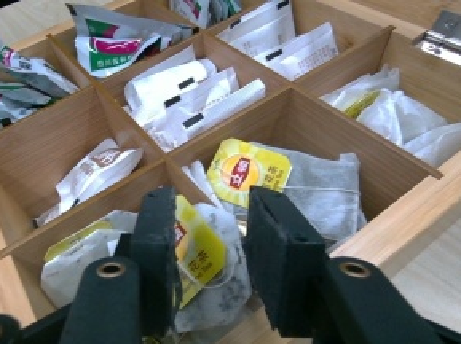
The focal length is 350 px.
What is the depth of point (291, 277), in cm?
7.1
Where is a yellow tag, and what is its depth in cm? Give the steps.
Location: (246, 164)
Opposite edges: (210, 163), (283, 187)
Size in the image = √((283 - 210)² + (187 - 163)²) = 77 px
Actual size ≈ 3.2 cm
Depth = focal length × actual size / size in the image = 350 × 3.2 / 77 = 14.5 cm
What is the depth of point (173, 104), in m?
0.170
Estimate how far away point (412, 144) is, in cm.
14.4
